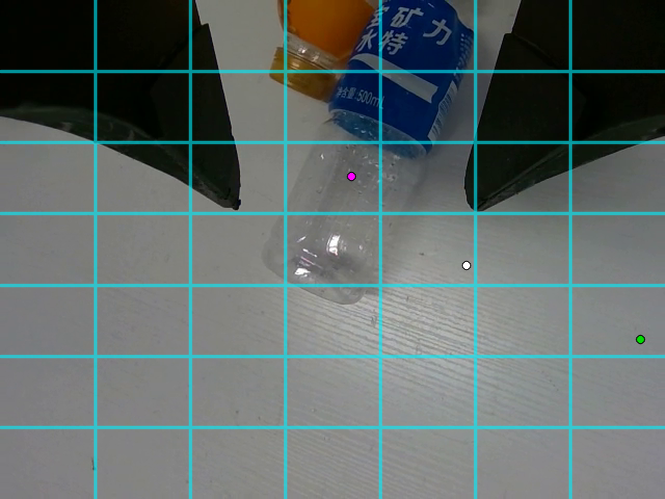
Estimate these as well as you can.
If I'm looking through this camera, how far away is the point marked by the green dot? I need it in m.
About 0.216 m.
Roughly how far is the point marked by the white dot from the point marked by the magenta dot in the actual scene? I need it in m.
About 0.092 m.
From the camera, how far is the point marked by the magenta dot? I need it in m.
About 0.269 m.
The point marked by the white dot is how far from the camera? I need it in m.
About 0.245 m.
